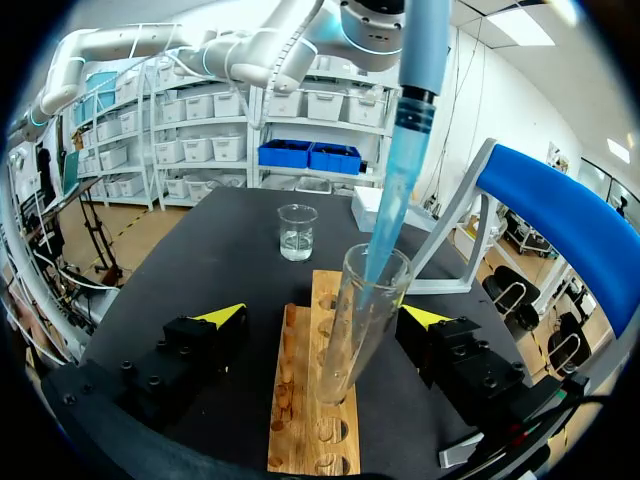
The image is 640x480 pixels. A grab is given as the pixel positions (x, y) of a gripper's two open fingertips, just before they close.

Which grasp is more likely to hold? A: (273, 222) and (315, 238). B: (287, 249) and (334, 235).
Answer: A

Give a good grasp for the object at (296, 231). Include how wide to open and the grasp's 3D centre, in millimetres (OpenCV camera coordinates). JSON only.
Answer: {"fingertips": [[271, 227], [321, 229]], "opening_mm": 86, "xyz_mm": [-48, -10, 362]}

